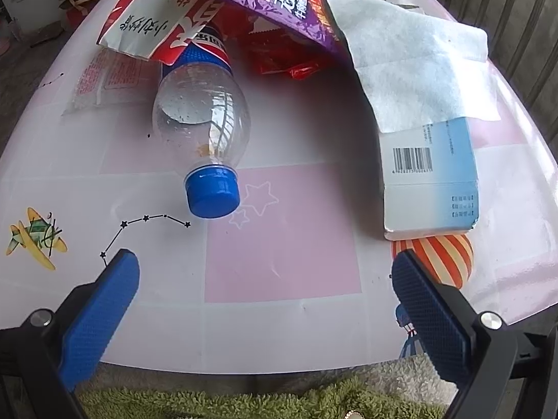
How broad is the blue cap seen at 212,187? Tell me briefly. Maybe 2.9 cm.
